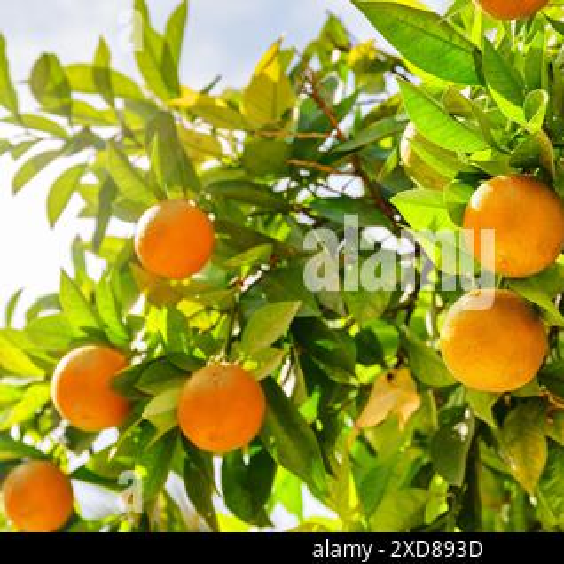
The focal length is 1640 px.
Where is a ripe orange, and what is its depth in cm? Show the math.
Location: (493, 341)
Edge pixels: (449, 313), (538, 369)
Size in pixels = √((538 - 449)² + (369 - 313)²) = 105 px
Actual size ≈ 7.1 cm
Distance from the camera = focal length · actual size / size in pixels = 1640 · 7.1 / 105 = 110.9 cm
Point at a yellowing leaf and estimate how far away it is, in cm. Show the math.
Location: (268, 91)
Edge pixels: (259, 126), (279, 43)
Size in pixels = √((279 - 259)² + (126 - 43)²) = 85 px
Actual size ≈ 7.6 cm
Distance from the camera = focal length · actual size / size in pixels = 1640 · 7.6 / 85 = 146.6 cm
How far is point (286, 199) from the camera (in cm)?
146.1
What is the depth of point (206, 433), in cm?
126.1
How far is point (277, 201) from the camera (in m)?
1.436
